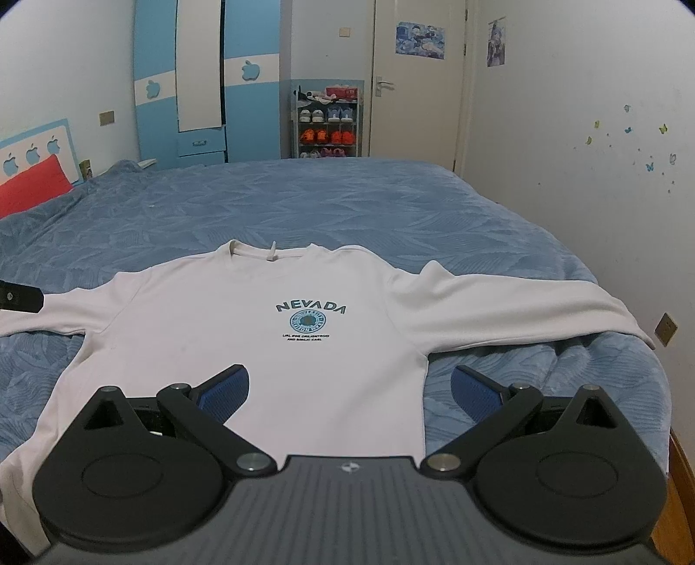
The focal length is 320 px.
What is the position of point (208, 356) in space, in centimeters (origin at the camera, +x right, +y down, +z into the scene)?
(-16.2, 6.3, 33.8)

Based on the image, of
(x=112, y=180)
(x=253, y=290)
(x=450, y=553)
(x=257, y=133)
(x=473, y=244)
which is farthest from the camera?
(x=257, y=133)

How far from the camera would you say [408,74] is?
226.4 centimetres

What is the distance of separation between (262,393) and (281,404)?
0.080 ft

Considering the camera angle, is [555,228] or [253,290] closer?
[253,290]

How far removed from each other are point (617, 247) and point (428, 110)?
6.786 feet

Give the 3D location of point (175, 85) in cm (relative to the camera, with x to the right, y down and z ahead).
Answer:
(-125.0, -152.0, 166.9)

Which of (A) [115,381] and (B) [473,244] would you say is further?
(B) [473,244]

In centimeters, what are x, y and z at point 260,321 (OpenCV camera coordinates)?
(-11.4, 2.7, 39.2)

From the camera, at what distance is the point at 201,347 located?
0.349 meters

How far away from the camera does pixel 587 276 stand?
1.519ft

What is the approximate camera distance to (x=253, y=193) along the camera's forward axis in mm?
841

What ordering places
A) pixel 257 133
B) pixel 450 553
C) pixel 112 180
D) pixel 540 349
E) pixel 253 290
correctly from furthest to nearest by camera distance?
pixel 257 133 → pixel 112 180 → pixel 253 290 → pixel 540 349 → pixel 450 553

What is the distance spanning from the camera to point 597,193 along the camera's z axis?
1144 mm

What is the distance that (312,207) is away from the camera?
74.5 centimetres

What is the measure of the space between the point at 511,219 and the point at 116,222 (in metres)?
1.028

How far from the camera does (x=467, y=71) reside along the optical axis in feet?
7.250

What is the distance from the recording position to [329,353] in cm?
35.3

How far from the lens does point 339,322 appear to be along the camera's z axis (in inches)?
15.55

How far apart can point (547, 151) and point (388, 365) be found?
1.829m

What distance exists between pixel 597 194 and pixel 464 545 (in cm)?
167.4

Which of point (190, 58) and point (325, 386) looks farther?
point (190, 58)

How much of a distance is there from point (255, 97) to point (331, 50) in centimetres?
85.5
